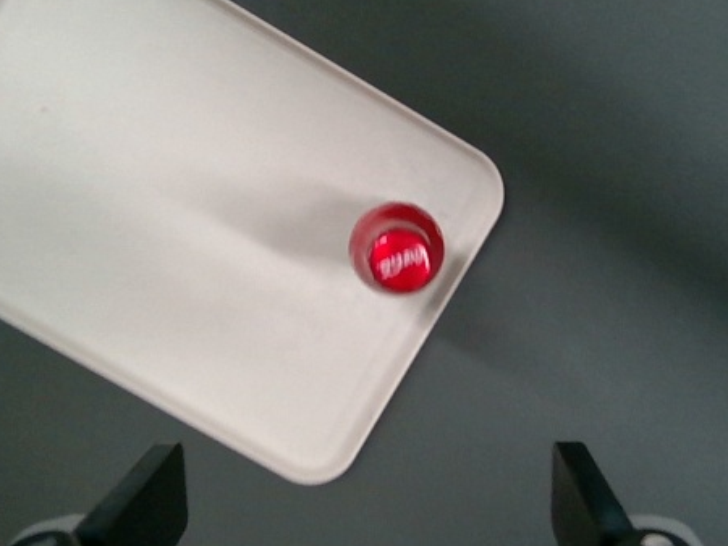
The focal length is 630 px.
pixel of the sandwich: Not in the image.
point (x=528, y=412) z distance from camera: 0.456 m.
